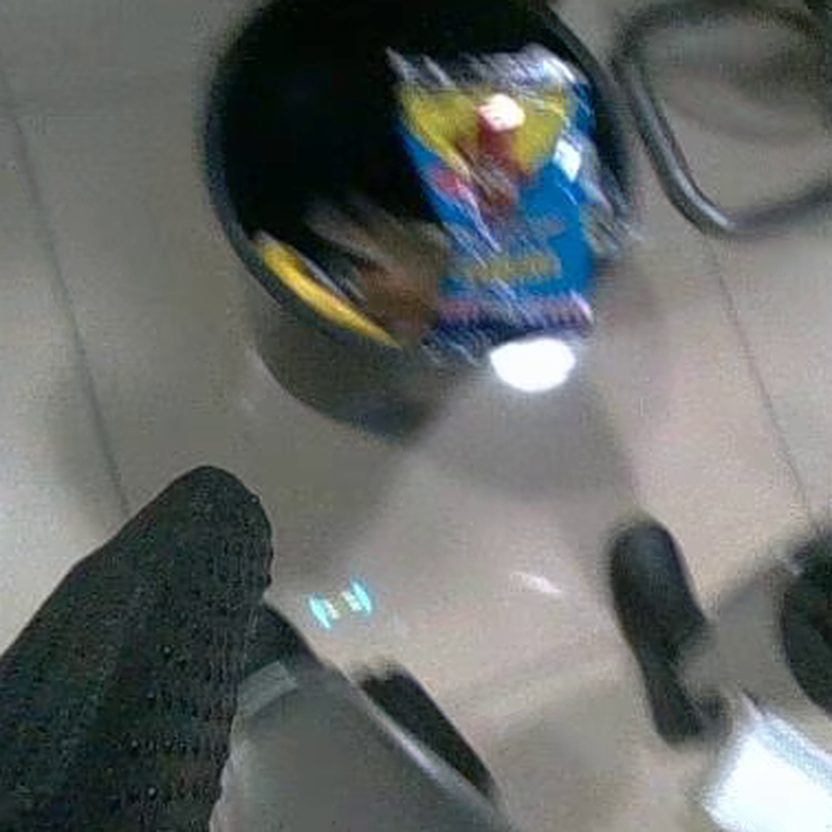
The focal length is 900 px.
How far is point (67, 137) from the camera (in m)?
0.683
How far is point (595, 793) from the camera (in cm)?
69.9
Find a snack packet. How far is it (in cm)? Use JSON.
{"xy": [496, 126], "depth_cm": 46.1}
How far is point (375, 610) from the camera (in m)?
0.679
